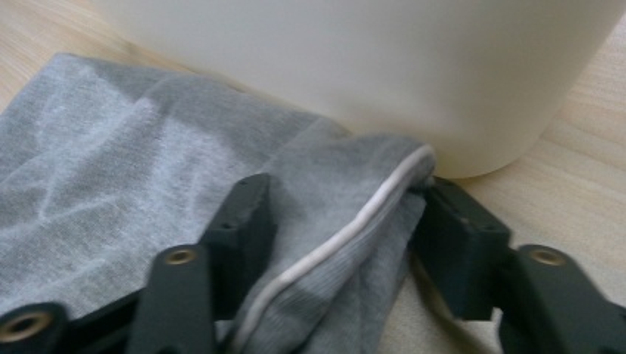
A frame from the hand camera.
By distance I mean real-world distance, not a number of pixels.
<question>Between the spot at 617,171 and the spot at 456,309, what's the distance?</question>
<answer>0.082 m</answer>
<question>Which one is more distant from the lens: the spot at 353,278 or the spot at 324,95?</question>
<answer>the spot at 324,95</answer>
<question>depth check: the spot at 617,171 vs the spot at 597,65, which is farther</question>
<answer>the spot at 597,65</answer>
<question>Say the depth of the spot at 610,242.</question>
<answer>0.096 m</answer>
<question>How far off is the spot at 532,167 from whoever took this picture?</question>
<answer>0.112 m</answer>
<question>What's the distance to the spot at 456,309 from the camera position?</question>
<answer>0.071 m</answer>
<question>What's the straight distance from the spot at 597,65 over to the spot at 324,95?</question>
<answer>0.111 m</answer>
